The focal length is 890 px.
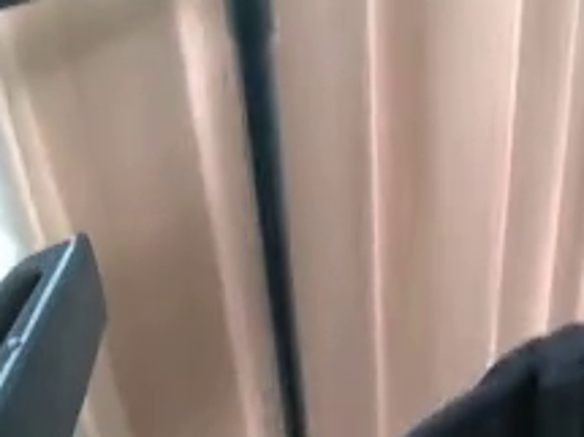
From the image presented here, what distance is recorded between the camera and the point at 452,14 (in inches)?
34.25

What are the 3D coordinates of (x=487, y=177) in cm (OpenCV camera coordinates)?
(22.9, -4.7, 101.7)

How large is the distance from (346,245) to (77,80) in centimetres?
36.7

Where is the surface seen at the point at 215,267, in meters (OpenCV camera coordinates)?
(-0.065, 0.044, 0.770)

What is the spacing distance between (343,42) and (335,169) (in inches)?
4.84

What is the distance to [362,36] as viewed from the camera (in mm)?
815

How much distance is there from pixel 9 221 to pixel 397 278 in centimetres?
51.3

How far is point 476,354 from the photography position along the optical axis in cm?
114.9

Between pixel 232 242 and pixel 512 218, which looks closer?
pixel 232 242

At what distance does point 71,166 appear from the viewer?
2.159 ft

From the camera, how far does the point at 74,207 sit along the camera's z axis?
2.206 ft

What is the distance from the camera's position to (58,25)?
23.99 inches

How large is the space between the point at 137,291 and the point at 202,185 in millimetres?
104

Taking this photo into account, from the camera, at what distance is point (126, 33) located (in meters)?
0.642

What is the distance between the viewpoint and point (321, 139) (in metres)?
0.833

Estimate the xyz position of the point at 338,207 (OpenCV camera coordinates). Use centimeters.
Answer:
(4.7, -1.0, 88.1)

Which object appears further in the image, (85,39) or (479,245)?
(479,245)

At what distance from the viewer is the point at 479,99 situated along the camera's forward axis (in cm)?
95.0

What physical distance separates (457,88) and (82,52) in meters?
0.435

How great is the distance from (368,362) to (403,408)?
0.126 meters

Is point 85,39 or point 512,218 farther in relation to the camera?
point 512,218
